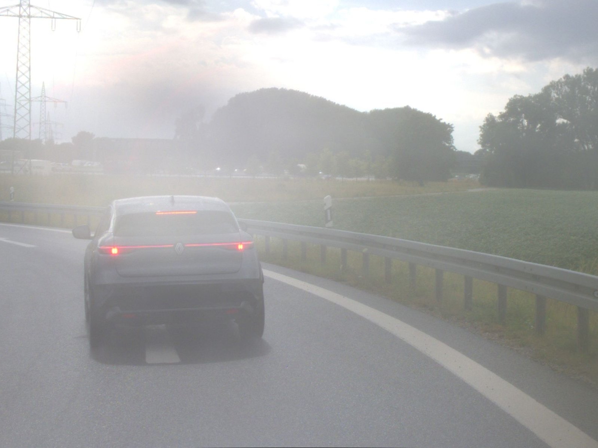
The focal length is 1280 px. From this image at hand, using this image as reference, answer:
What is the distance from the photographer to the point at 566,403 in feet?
29.1

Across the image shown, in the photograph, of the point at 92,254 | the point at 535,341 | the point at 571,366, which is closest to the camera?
the point at 571,366

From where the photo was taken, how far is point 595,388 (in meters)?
9.89

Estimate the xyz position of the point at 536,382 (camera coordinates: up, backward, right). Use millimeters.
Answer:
(-1297, -10515, 1949)

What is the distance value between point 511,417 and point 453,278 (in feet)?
27.4

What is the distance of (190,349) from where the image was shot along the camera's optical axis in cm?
1183

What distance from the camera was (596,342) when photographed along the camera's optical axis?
449 inches

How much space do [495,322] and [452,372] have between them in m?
3.46

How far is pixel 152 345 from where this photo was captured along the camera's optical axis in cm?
1177

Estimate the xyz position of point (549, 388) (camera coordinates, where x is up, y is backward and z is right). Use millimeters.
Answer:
(-1240, -9740, 1905)

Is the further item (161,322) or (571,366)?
(161,322)

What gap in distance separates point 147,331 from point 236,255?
1.07 meters

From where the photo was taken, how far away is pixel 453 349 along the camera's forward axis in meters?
12.1

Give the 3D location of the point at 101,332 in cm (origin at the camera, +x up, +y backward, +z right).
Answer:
(-98, -1173, -181)

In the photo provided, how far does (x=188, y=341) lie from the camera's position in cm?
1183

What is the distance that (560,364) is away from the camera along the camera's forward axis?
1117 cm

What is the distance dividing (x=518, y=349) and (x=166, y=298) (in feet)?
11.1

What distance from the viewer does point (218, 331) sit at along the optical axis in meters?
11.9

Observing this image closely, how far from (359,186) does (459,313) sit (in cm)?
764

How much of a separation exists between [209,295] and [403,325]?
305 centimetres

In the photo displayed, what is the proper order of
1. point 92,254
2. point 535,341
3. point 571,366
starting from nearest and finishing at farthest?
1. point 571,366
2. point 92,254
3. point 535,341

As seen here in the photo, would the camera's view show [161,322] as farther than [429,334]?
No

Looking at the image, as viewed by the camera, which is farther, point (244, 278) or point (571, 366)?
point (244, 278)
